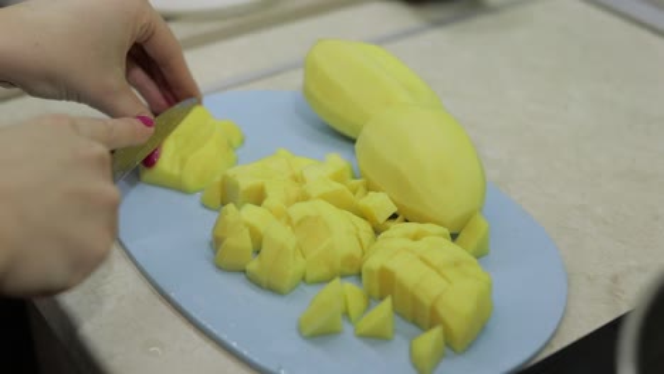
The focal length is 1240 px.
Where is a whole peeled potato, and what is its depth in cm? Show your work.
Position in the image: (423, 165)
Edge pixels: (371, 119), (478, 210)
Apparent size = √((478 − 371)² + (210 − 119)²) = 140 px
Physical size ≈ 9.0 cm
Depth = focal length × physical size / apparent size = 1240 × 9.0 / 140 = 79.7 cm
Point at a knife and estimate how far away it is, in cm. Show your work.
Position in the image: (159, 135)
Edge pixels: (114, 173), (196, 98)
Apparent size = √((196 − 114)² + (173 − 98)²) = 111 px
Physical size ≈ 7.4 cm
Depth = focal length × physical size / apparent size = 1240 × 7.4 / 111 = 82.7 cm
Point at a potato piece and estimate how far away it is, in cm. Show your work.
Position in the image: (463, 312)
Edge pixels: (450, 346), (474, 279)
Apparent size = √((474 − 450)² + (346 − 279)²) = 71 px
Physical size ≈ 4.1 cm
Depth = focal length × physical size / apparent size = 1240 × 4.1 / 71 = 71.6 cm
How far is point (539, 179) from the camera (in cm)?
87.8
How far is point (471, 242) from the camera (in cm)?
77.8
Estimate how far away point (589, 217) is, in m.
0.84
